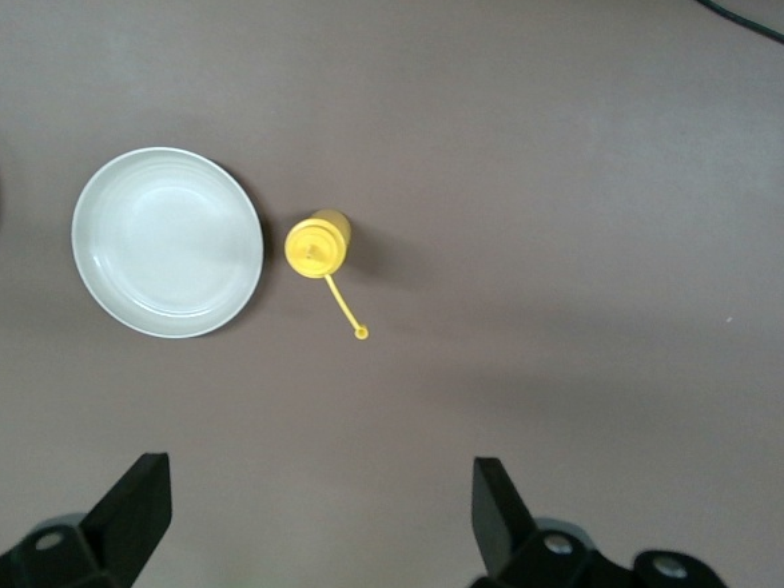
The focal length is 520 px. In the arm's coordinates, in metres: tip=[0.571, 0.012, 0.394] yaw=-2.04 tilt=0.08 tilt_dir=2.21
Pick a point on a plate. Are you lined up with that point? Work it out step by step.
Plate: pixel (167, 247)
Spot straight below the gripper: (358, 268)
Error right in the picture ~ -0.203 m
Error up in the picture ~ 0.024 m
Picture right, in the arm's axes = (cos(yaw), sin(yaw)) = (cos(-2.04), sin(-2.04)) = (-0.452, -0.892)
Picture up, in the arm's axes = (-sin(yaw), cos(yaw)) = (0.892, -0.452)
Move = error right * picture right + error up * picture up = -0.203 * (-0.452, -0.892) + 0.024 * (0.892, -0.452) = (0.113, 0.170) m
New position = tip + move = (0.571, 0.012) + (0.113, 0.170) = (0.684, 0.182) m
Length of the move = sqrt(0.113**2 + 0.170**2) = 0.204 m
Lined up (within 0.02 m)? 0.204 >= 0.02, so no
